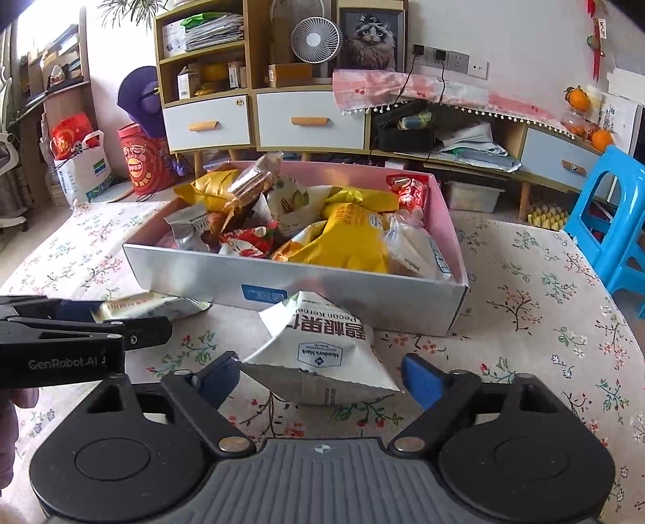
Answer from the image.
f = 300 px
### How distant is the white pecan bag seen at (323, 347) from the silver box seen at (343, 296)? In cm, please. Just the number.
5.0

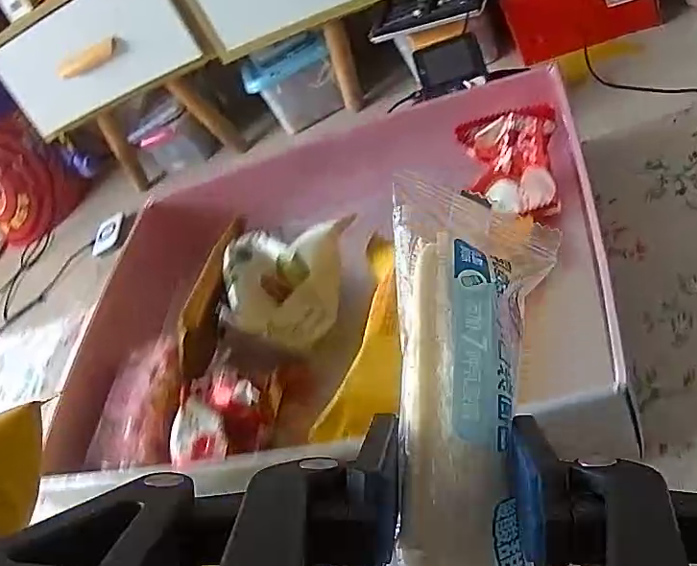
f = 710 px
### How distant is point (332, 92) from point (507, 499)? In cm, please. Just the number.
108.9

